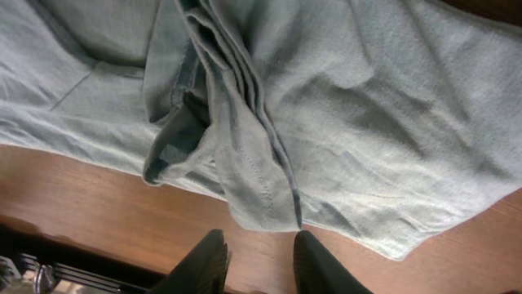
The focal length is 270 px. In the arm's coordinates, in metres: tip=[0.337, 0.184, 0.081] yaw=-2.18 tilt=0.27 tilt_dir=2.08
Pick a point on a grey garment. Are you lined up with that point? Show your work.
Grey garment: at (332, 106)
Where the gripper would land: (271, 149)
Error right in the image ≈ 0.028 m
Error up in the image ≈ 0.023 m
Image right, in the arm's axes = (cos(yaw), sin(yaw)) = (cos(-2.18), sin(-2.18)) = (-0.572, -0.820)
Image up, in the arm's axes = (-sin(yaw), cos(yaw)) = (0.820, -0.572)
Move = error right · image right + error up · image up = 0.028 · (-0.572, -0.820) + 0.023 · (0.820, -0.572) = (0.003, -0.036) m
Target = tip + move = (0.337, 0.184) + (0.003, -0.036) = (0.340, 0.148) m
Distance to move = √(0.003² + (-0.036)²) = 0.036 m
Lined up (within 0.02 m)? 0.036 ≥ 0.02, so no
